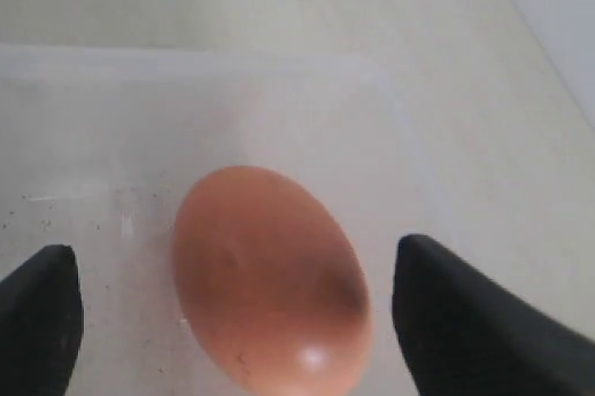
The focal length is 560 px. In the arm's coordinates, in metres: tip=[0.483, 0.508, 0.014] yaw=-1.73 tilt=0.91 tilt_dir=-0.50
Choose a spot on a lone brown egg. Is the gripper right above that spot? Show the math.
Lone brown egg: pixel (271, 285)
Spot straight below the gripper: (236, 283)
Offset right in the image ≈ 0.005 m
Offset up in the image ≈ 0.000 m
Image right, in the arm's axes = (cos(yaw), sin(yaw)) = (cos(-1.73), sin(-1.73)) = (-0.159, -0.987)
Image up, in the arm's axes = (-sin(yaw), cos(yaw)) = (0.987, -0.159)
Move = offset right * image right + offset up * image up = 0.005 * (-0.159, -0.987) + 0.000 * (0.987, -0.159) = (-0.001, -0.005) m
Target = tip + move = (0.483, 0.508) + (-0.001, -0.005) = (0.482, 0.503) m
Length of the move = sqrt((-0.001)^2 + (-0.005)^2) = 0.005 m
Lined up (within 0.02 m)? 0.005 < 0.02, so yes
